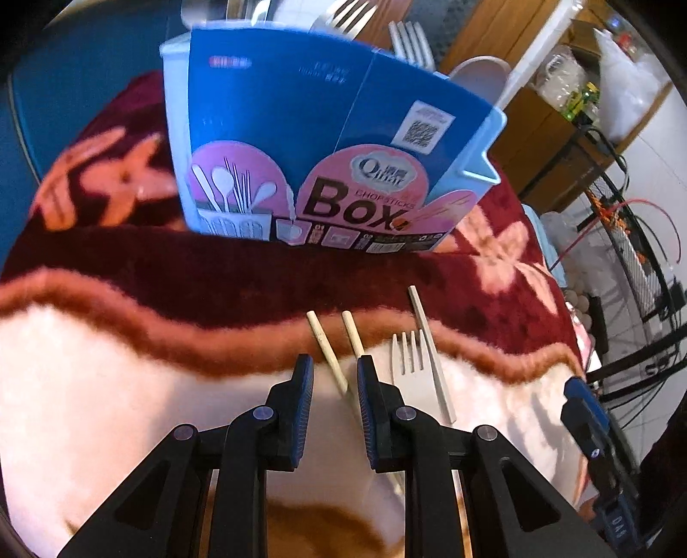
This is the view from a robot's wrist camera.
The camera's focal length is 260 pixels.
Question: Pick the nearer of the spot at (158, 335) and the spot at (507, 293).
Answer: the spot at (158, 335)

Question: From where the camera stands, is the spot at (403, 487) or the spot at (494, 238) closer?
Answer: the spot at (403, 487)

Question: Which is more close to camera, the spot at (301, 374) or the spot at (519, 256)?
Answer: the spot at (301, 374)

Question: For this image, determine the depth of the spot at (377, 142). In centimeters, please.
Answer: 9.6 centimetres

